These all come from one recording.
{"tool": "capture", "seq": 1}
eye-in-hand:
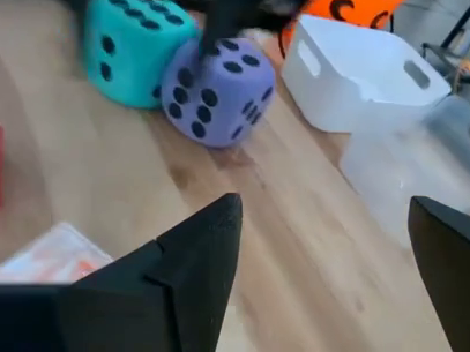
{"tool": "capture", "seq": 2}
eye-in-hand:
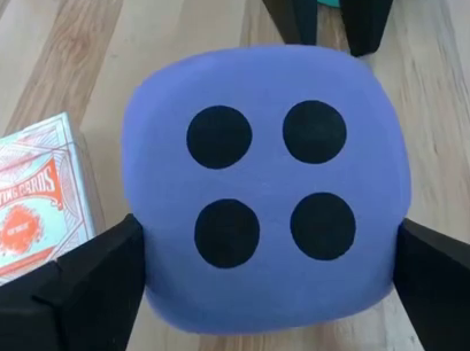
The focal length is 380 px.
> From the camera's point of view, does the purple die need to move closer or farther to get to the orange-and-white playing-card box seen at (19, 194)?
farther
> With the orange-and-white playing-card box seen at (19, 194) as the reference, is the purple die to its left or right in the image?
right
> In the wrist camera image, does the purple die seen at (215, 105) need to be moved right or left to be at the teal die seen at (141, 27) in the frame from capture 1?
left
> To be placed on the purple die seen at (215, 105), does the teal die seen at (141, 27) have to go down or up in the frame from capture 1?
down
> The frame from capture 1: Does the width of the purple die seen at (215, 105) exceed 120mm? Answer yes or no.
no
